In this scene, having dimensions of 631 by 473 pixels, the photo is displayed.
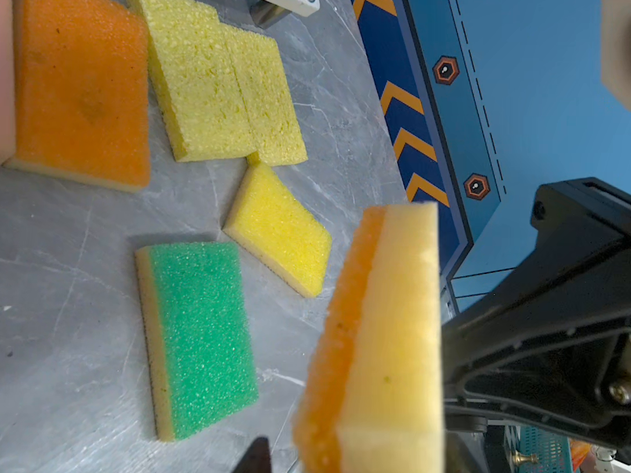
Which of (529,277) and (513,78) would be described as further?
(513,78)

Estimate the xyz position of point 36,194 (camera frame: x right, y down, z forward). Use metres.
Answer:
(-0.152, -0.022, 0.234)

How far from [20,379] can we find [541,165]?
681 mm

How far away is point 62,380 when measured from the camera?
227 millimetres

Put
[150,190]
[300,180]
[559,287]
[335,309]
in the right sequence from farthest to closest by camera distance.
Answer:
[300,180] > [150,190] > [559,287] > [335,309]

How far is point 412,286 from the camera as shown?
0.243 feet

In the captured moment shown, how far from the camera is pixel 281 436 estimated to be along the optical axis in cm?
34.1

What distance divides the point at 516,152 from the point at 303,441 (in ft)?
2.25

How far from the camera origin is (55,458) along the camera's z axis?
0.22m

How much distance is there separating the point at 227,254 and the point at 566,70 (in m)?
0.58

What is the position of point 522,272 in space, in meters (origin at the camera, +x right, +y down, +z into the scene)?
(0.069, 0.011, 0.123)

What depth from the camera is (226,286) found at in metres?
0.30

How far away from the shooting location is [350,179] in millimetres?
525

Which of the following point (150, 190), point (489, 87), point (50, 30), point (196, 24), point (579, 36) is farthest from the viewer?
point (489, 87)

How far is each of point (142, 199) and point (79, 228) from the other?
0.150ft

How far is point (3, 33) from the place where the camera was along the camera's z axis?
0.21 meters

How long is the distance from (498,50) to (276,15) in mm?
394

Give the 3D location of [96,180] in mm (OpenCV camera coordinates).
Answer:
(-129, -32, 250)

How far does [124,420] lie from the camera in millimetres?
247

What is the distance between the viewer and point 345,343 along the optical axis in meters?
0.07

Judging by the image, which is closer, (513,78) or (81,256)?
(81,256)

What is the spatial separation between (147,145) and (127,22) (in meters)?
0.08
